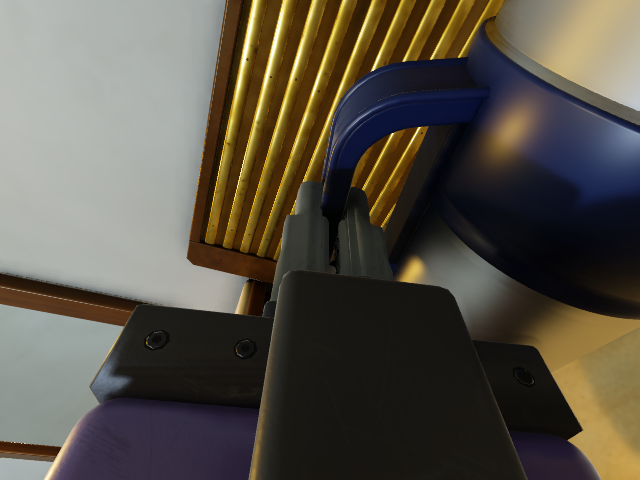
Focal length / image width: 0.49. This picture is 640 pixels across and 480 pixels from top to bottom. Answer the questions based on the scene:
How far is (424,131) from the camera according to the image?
0.41 m

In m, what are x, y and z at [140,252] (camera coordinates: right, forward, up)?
(-0.302, 0.546, -0.021)

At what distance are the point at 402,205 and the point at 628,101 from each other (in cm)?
8.2

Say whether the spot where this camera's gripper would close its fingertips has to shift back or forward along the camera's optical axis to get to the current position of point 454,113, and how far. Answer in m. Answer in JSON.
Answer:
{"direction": "back", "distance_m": 0.059}

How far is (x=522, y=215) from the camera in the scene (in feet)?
0.31

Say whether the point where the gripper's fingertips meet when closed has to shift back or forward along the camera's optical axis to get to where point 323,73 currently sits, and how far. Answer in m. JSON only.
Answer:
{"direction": "forward", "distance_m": 0.204}

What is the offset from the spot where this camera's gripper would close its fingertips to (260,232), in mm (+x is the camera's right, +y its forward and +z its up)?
(-97, 347, -3)

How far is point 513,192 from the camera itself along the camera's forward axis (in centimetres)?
9.3

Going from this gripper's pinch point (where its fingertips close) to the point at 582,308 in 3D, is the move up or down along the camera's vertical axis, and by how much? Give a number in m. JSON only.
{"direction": "down", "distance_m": 0.036}

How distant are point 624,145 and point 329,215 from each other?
0.09 meters

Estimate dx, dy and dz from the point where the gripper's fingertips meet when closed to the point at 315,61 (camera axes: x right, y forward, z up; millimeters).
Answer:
(-9, 199, 181)

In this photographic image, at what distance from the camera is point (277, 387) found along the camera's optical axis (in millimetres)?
40

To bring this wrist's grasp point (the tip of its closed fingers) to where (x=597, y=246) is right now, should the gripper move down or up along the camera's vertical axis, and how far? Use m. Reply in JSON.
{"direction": "down", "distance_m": 0.017}

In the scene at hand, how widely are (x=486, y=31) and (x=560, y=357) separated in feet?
0.40

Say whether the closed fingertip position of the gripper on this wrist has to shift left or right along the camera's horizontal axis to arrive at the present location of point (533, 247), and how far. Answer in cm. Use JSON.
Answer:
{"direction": "right", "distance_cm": 5.8}

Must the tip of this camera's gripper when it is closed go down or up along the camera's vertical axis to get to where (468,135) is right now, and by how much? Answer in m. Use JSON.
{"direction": "up", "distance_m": 0.018}

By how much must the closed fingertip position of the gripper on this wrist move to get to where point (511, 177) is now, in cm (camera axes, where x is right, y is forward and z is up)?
(5.0, -6.6, 0.3)

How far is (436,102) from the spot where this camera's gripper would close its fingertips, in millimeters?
73

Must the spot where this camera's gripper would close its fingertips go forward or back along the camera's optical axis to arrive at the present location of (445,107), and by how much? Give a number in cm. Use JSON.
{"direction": "back", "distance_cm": 6.0}

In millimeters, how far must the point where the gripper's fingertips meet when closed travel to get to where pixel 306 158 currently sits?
287
